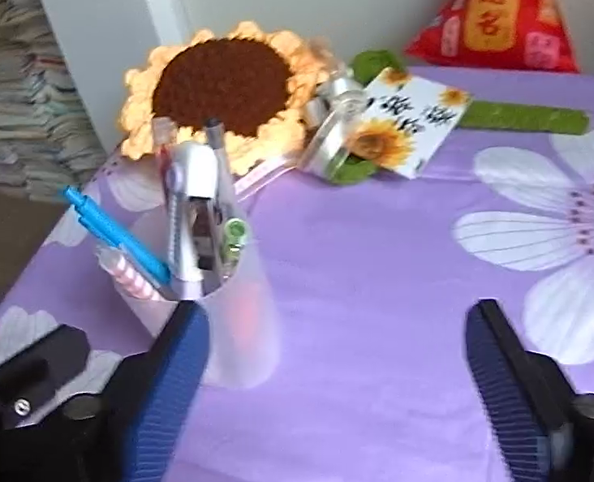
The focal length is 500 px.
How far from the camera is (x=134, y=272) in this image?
0.214 metres

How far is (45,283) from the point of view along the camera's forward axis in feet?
1.248

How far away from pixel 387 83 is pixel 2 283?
114.5cm

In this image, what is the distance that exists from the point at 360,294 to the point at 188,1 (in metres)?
0.621

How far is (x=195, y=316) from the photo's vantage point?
0.113 meters

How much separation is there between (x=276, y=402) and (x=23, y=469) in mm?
220

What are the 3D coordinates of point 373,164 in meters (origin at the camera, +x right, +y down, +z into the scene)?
(0.058, -0.058, 0.374)

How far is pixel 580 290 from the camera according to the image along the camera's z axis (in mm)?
286

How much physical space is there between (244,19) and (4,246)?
3.176ft

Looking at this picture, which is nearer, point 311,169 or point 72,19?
point 311,169

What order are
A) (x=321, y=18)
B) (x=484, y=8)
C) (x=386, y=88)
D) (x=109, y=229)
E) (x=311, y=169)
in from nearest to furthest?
1. (x=109, y=229)
2. (x=311, y=169)
3. (x=386, y=88)
4. (x=484, y=8)
5. (x=321, y=18)

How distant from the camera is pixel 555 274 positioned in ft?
0.983

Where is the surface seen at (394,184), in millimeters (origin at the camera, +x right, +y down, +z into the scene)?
(76, -44, 384)

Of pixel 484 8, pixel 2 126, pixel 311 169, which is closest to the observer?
pixel 311 169

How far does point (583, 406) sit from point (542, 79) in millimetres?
458

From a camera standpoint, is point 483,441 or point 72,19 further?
point 72,19

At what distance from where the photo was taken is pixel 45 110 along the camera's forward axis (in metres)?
1.070

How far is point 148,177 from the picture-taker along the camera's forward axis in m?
0.452

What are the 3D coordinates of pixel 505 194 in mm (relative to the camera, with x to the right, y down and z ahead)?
(158, -33, 355)

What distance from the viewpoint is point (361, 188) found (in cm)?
38.7

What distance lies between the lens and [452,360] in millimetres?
278

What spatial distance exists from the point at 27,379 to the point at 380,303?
22.6 cm

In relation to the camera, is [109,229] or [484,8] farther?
[484,8]
